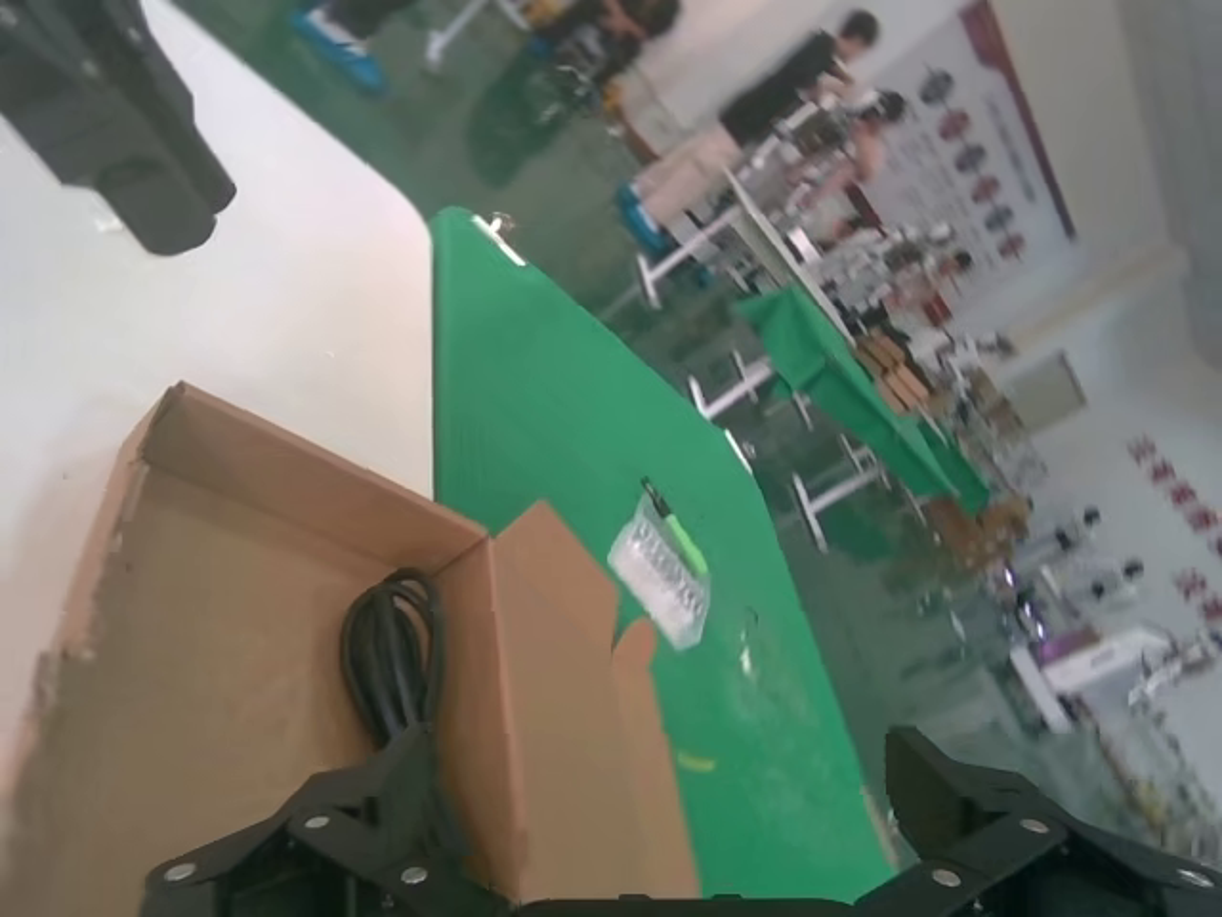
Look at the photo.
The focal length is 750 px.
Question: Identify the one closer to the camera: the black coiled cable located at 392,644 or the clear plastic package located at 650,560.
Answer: black coiled cable

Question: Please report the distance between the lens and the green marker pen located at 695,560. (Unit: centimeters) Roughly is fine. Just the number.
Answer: 73

